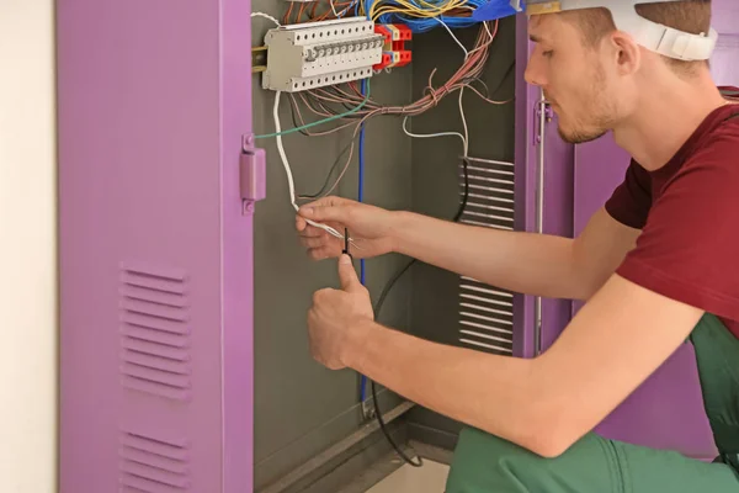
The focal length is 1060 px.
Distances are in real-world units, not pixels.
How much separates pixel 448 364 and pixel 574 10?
0.56 metres

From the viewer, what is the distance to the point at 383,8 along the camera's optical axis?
6.93 ft

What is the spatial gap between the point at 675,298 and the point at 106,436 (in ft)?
2.87

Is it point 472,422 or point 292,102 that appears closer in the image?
point 472,422

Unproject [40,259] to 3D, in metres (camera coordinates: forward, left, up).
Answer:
(1.62, 0.50, -0.02)

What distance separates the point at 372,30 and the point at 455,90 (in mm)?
447

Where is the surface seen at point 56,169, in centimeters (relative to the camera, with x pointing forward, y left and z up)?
(163, 48, 12)

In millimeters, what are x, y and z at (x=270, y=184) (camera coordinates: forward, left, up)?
(2049, 191, 120)

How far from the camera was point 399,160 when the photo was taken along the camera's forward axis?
2.51 meters

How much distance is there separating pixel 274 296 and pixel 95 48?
2.41ft

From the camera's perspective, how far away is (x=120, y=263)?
1579 millimetres

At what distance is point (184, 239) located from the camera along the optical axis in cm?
150

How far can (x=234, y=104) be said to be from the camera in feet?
4.73

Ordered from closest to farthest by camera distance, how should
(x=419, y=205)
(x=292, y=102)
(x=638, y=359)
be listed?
(x=638, y=359), (x=292, y=102), (x=419, y=205)

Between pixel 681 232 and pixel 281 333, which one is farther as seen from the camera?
pixel 281 333

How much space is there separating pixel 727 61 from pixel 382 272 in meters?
0.90

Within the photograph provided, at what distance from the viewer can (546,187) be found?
7.38 feet

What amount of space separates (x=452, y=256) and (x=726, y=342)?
569 millimetres

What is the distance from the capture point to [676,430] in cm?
226

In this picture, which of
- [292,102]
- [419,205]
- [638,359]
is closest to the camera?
[638,359]

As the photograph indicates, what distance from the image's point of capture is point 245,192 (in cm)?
147

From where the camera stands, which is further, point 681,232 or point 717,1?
point 717,1

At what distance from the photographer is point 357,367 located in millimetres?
1583
